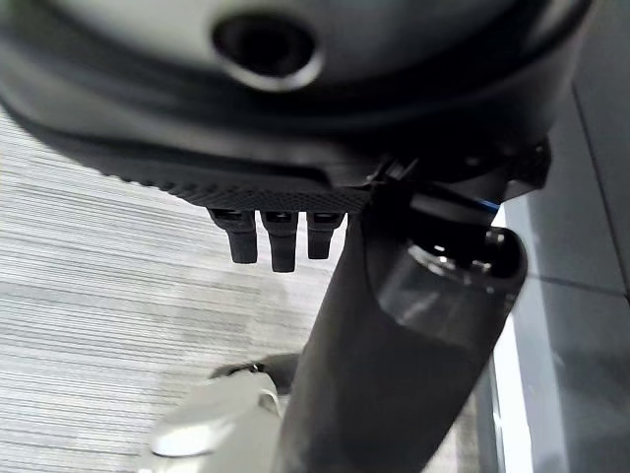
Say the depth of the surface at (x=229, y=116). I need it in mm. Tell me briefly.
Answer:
The surface at (x=229, y=116) is at a depth of 54 mm.
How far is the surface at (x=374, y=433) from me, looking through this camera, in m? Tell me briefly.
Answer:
In camera coordinates, the surface at (x=374, y=433) has a depth of 0.085 m.
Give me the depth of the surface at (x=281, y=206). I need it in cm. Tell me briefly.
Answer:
The surface at (x=281, y=206) sits 8.6 cm from the camera.
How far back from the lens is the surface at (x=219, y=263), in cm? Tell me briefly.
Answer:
In camera coordinates, the surface at (x=219, y=263) has a depth of 58.8 cm.
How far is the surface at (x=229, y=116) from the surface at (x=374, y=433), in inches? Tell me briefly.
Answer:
As the crow flies, the surface at (x=229, y=116) to the surface at (x=374, y=433) is 3.5 in.
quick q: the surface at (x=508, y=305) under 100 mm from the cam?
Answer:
yes
